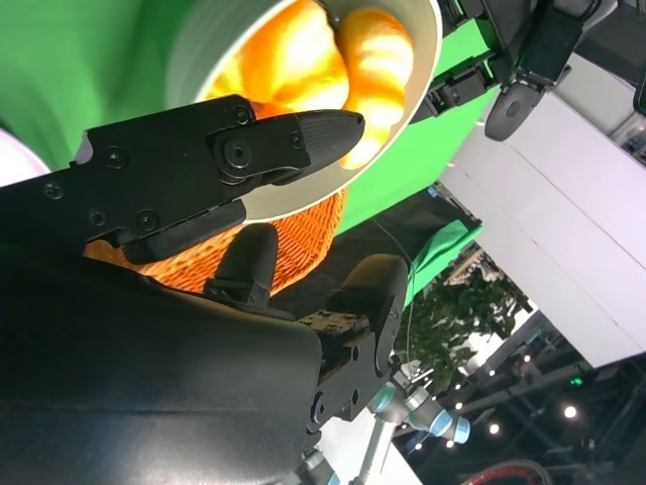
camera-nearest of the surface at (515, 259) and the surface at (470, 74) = surface at (470, 74)
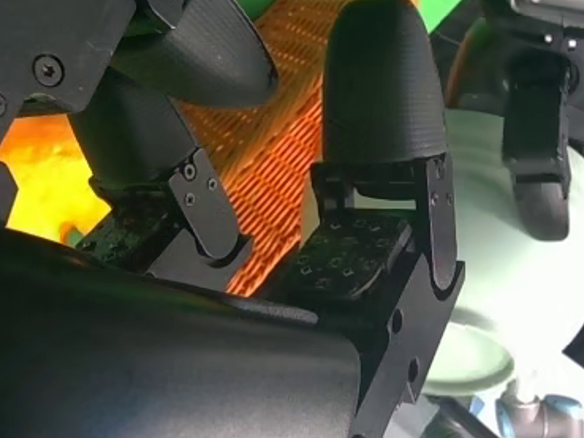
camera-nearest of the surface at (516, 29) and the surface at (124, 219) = surface at (124, 219)
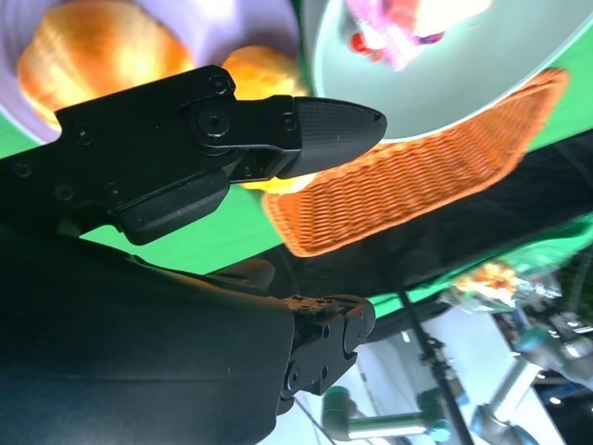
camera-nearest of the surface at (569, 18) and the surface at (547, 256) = surface at (569, 18)
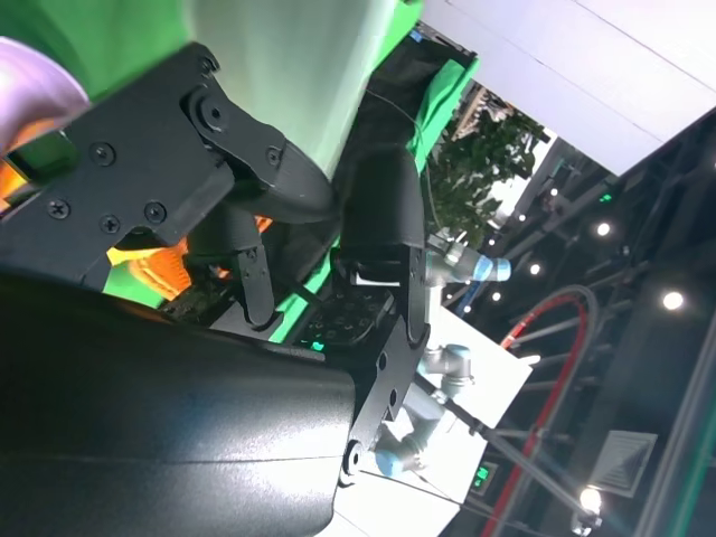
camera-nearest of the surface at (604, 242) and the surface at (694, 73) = surface at (694, 73)
